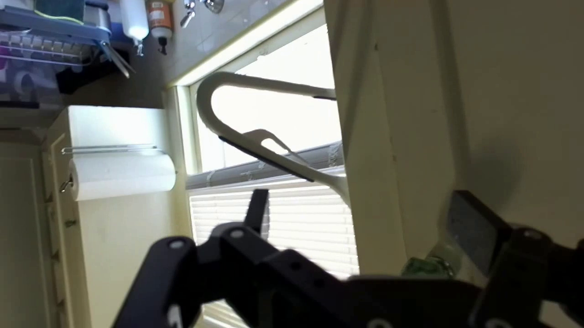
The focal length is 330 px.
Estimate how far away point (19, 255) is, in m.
1.63
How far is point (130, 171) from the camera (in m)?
1.09
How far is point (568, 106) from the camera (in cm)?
17.1
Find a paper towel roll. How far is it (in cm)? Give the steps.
Position in the image: (112, 176)
Endpoints: (120, 155), (124, 195)
Apparent span = sqrt((124 - 120)^2 + (195 - 155)^2) = 40 px
True span: about 13.0 cm
Depth = focal length * true span / apparent span = 330 * 13.0 / 40 = 107.2 cm
